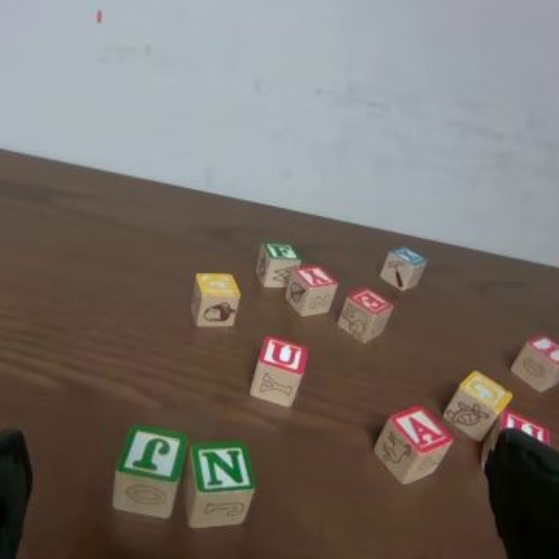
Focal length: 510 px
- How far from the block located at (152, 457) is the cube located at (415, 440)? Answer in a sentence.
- In the real scene, the cube located at (415, 440) and the block located at (152, 457) are separated by 0.149 m, point to point.
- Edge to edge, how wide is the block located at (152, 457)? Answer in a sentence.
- The true width of the block located at (152, 457) is 0.030 m.
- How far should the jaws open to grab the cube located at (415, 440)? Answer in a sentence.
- For the cube located at (415, 440), the width is 0.040 m.
